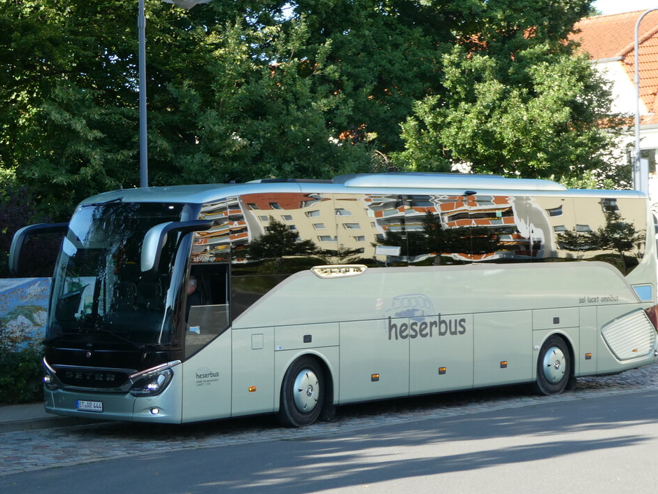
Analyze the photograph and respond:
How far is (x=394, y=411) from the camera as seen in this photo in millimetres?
17047

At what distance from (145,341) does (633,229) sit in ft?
34.6

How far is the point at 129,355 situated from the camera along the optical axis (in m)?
13.4

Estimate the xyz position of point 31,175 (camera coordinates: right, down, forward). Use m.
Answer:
(-6.31, -1.52, 23.67)

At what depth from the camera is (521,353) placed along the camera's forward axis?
719 inches

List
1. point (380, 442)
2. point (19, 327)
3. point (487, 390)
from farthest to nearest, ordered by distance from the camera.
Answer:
point (487, 390)
point (19, 327)
point (380, 442)

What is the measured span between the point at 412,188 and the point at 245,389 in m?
4.33

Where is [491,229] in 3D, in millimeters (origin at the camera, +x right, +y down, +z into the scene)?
(2548, -270, 17615)

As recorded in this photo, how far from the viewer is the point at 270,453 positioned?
12166 millimetres

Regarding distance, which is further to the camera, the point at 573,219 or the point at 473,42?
the point at 473,42

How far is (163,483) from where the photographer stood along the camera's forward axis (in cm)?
1022

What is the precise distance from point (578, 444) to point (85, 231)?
6.56m

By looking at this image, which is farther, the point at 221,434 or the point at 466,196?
the point at 466,196

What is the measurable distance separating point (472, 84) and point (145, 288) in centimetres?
2061

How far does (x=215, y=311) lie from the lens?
13.8 metres

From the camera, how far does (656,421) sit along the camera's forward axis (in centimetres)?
1426

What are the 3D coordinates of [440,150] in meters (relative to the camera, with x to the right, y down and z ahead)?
(3.16, -2.75, 31.77)

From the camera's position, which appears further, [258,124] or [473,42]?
[473,42]

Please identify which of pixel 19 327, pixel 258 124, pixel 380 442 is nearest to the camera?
pixel 380 442

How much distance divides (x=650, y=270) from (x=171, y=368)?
10.9 meters

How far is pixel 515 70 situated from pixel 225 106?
1046cm

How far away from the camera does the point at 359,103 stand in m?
31.6

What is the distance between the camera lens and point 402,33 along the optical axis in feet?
111
